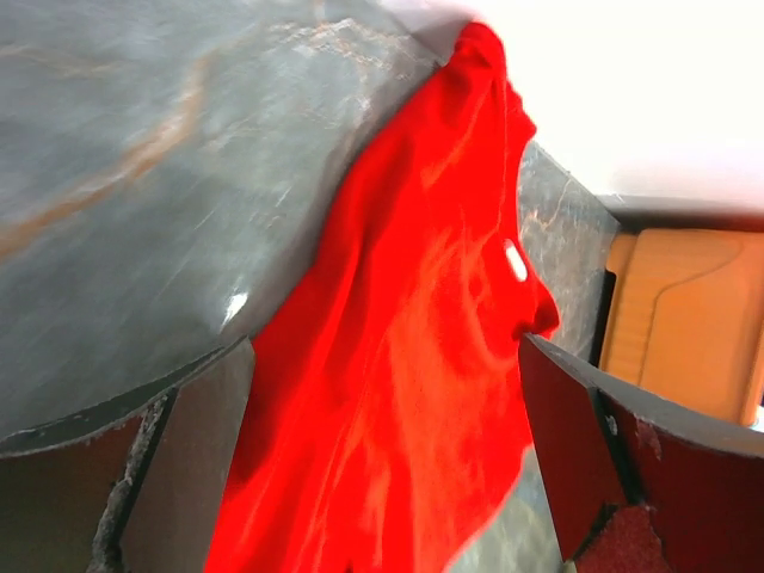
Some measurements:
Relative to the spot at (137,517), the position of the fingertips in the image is higher.
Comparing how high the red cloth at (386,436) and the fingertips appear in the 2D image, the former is lower.
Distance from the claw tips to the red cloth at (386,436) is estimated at 8.1 cm.
